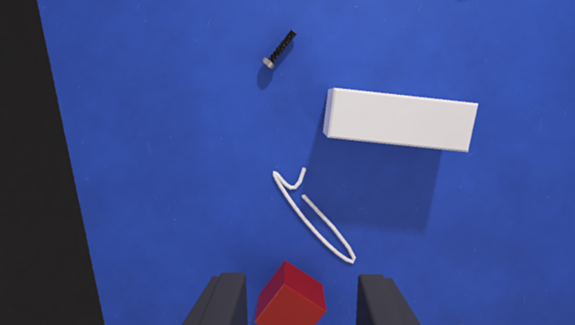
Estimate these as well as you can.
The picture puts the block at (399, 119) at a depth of 242mm.
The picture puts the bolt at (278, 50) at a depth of 268mm.
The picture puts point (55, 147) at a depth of 1078mm.
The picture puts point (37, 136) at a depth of 1073mm.
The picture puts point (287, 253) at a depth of 308mm.
